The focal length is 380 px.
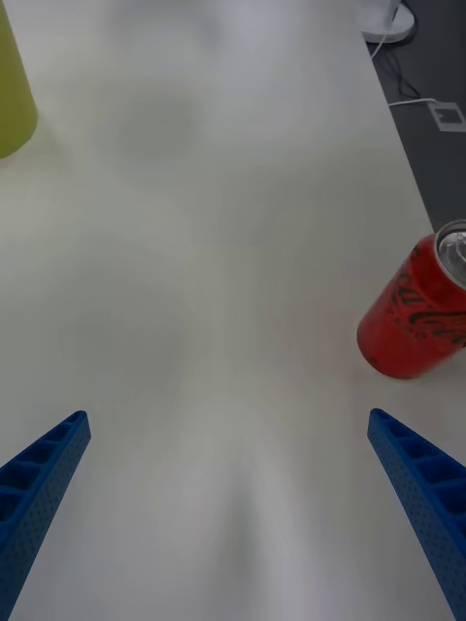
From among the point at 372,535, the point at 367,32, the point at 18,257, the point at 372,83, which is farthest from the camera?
the point at 367,32

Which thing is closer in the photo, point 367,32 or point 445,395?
point 445,395

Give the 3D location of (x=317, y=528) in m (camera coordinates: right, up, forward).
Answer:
(0.058, -0.145, 0.254)

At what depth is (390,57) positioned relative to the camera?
1995mm

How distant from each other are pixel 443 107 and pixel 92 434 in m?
2.17

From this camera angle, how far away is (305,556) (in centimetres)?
24.6

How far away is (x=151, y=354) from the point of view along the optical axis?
0.31 metres

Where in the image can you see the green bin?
[11,97]

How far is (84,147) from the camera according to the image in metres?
0.43

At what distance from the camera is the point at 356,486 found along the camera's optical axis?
268 mm

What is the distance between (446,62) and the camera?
1.99m

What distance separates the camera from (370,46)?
203.5 centimetres

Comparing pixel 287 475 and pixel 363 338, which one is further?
pixel 363 338

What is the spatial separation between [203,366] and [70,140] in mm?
318

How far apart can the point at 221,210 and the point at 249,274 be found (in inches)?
3.31

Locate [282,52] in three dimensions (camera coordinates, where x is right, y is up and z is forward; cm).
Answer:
(7.3, 37.8, 55.0)

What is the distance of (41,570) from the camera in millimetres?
236

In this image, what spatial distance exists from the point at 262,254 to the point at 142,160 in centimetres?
18.2
